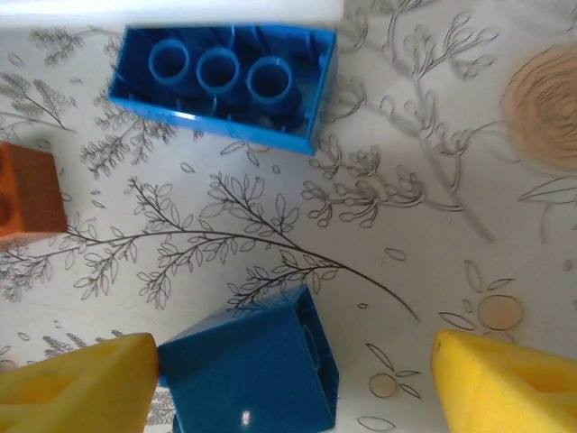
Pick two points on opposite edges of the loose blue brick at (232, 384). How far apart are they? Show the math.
Real size ≈ 4.7 cm
Edges: (174, 404), (330, 352)
Apparent size = √((330 - 174)² + (404 - 352)²) = 164 px
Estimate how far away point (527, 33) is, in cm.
10.8
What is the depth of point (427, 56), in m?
0.113
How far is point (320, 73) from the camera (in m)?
0.113
